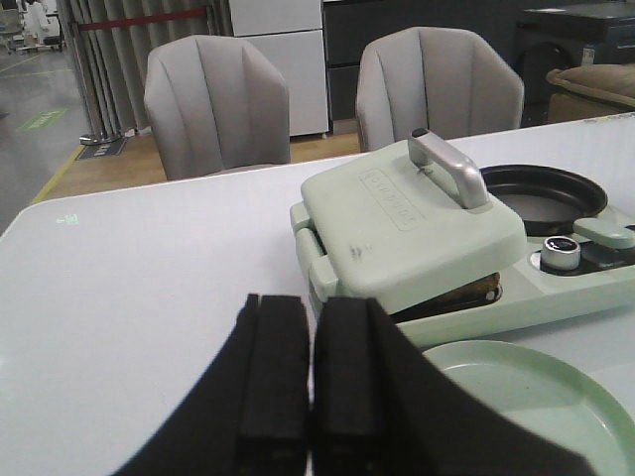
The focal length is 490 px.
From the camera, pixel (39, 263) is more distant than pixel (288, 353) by 59.6 centimetres.
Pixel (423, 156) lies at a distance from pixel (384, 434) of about 47.5 centimetres.
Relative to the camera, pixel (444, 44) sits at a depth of 142.0 centimetres.
